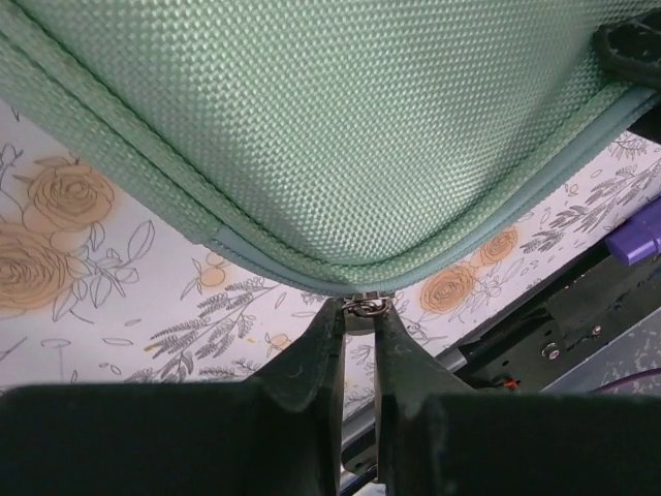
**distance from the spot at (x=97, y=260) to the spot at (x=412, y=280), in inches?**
approximately 5.6 inches

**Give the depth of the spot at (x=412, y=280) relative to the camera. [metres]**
approximately 0.115 metres

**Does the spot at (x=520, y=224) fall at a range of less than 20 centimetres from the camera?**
no

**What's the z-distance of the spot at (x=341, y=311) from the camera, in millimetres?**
approximately 129 millimetres

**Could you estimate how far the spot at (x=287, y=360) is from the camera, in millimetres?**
approximately 93 millimetres

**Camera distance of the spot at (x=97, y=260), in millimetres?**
approximately 193 millimetres

